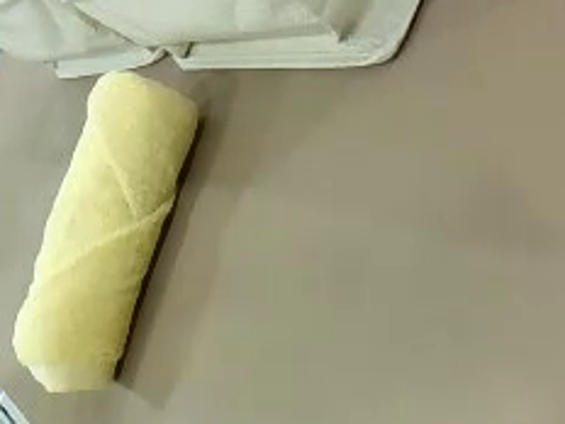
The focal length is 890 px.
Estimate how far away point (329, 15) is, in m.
0.454
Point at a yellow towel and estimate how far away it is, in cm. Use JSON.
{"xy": [120, 183], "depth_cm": 59.1}
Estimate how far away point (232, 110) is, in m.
0.607
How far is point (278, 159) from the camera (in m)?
0.538
